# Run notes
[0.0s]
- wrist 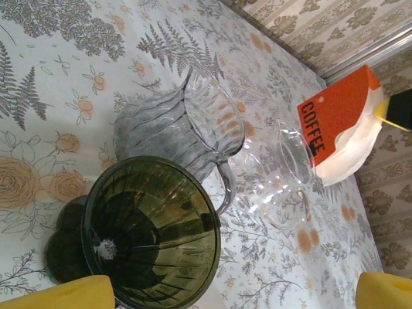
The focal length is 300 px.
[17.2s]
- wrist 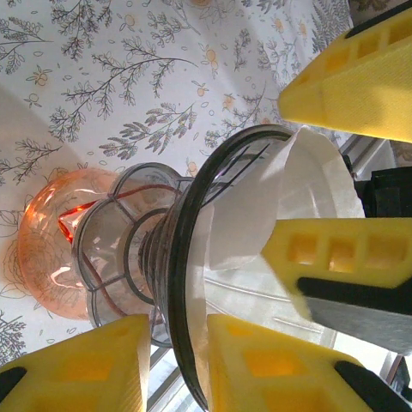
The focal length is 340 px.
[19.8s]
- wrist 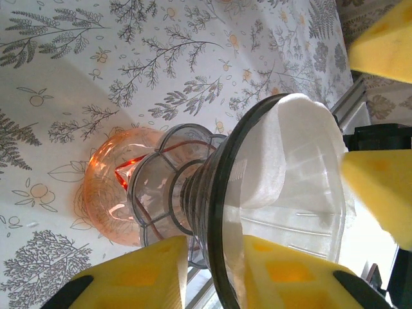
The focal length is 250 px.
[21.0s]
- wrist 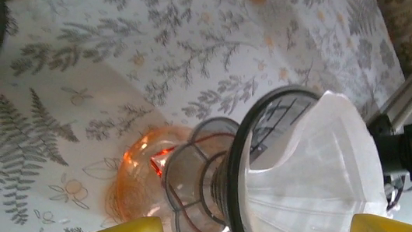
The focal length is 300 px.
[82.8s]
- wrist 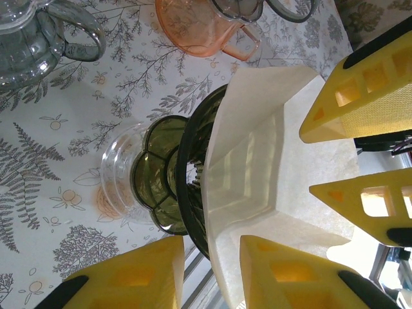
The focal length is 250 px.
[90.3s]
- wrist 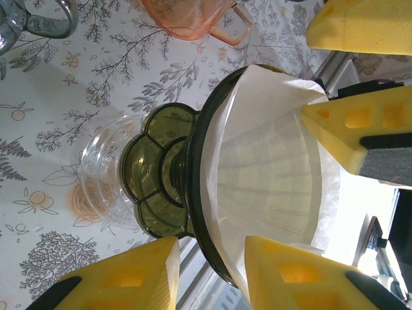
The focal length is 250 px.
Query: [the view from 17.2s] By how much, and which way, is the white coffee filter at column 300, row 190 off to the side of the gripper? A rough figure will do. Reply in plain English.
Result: 5 cm to the right to line up with the white coffee filter at column 300, row 190.
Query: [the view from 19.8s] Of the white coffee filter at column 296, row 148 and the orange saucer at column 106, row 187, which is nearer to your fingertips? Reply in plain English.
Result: My pick is the white coffee filter.
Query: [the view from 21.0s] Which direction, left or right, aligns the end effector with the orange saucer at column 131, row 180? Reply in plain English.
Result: Should be left.
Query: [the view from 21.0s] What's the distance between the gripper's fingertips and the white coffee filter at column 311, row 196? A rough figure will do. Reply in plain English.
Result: roughly 11 cm
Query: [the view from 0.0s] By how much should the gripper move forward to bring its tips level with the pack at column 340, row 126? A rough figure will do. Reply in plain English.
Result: About 38 cm along the axis.
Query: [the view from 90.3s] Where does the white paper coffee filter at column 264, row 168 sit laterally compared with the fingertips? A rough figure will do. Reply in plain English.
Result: That's 3 cm to the right.
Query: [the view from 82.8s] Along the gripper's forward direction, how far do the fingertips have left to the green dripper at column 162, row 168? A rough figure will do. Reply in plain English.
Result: I'd say 9 cm.
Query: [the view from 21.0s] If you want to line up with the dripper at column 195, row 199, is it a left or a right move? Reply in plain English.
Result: Left, no doubt.
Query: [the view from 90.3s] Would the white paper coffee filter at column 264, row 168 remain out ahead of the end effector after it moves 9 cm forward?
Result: Nope.
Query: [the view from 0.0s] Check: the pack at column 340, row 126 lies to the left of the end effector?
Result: Nope.
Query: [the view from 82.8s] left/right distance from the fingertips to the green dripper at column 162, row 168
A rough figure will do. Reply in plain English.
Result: 4 cm to the left, approximately.
